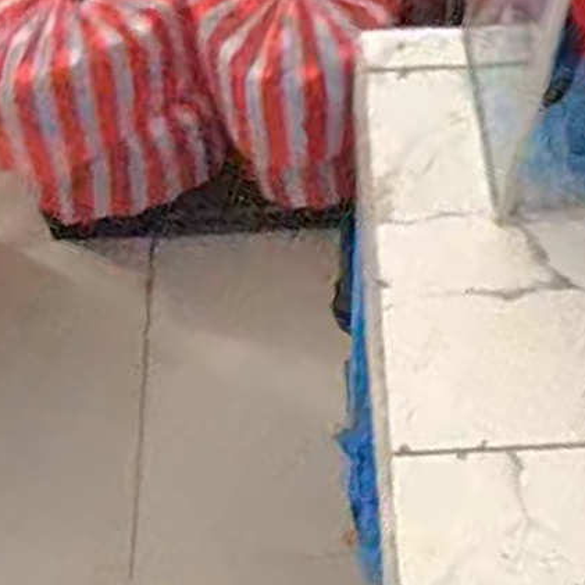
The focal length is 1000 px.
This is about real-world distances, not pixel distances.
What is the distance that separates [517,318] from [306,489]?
2.990 feet

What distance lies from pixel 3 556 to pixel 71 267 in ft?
1.70

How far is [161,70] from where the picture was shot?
4.885ft

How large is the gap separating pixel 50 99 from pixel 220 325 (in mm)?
511

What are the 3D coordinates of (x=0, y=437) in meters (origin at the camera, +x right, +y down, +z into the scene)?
(-0.498, 0.247, 1.765)

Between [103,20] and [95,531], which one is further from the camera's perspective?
[95,531]

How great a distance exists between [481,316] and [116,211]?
96.7 centimetres

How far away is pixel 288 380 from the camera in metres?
1.74

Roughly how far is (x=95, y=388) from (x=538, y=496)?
1.15 m

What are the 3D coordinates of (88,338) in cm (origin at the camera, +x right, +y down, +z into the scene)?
(-35.6, 7.9, 178.5)

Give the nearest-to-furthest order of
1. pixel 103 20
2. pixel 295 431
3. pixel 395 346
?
pixel 395 346 → pixel 103 20 → pixel 295 431

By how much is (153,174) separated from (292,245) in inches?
10.59

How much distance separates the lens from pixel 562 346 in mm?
844

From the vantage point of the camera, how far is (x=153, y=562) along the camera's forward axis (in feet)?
5.81

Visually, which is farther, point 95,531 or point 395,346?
point 95,531

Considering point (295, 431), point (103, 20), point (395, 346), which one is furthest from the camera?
point (295, 431)

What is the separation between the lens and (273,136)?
4.907ft

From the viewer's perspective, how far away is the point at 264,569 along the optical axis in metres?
1.69

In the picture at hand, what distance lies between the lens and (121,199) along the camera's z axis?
5.526 feet

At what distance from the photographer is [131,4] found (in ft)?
4.50

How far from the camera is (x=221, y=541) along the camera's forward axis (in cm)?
173.8

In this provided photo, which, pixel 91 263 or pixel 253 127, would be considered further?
pixel 91 263

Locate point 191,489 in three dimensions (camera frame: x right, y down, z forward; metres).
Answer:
(-0.177, 0.346, 1.785)
